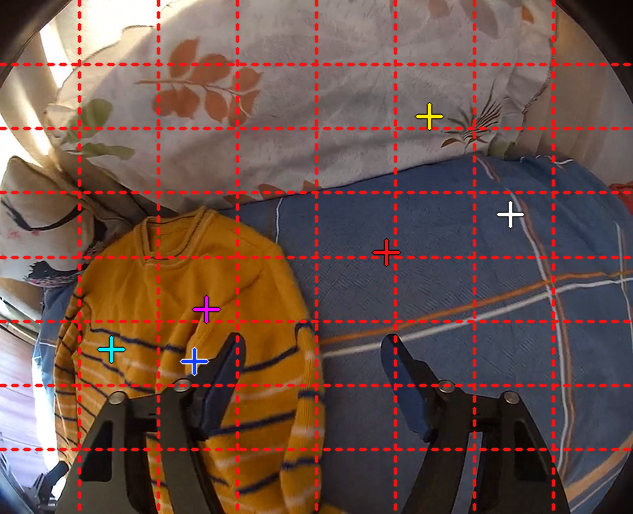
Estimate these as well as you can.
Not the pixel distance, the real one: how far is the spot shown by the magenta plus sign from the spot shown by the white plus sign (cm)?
Straight line: 26.7cm.

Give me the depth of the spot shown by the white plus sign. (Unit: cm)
15.7cm, roughly.

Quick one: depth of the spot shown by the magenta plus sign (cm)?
Estimated at 17.0cm.

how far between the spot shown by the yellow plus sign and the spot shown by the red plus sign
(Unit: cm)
~12.3cm

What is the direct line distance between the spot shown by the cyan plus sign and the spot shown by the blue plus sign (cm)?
About 16.3cm, straight-line.

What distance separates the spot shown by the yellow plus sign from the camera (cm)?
It's roughly 15.5cm from the lens.

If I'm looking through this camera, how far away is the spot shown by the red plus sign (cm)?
18.2cm, roughly.

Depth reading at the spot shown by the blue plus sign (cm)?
Estimated at 15.0cm.

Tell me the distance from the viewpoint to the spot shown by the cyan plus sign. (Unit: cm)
Estimated at 20.1cm.

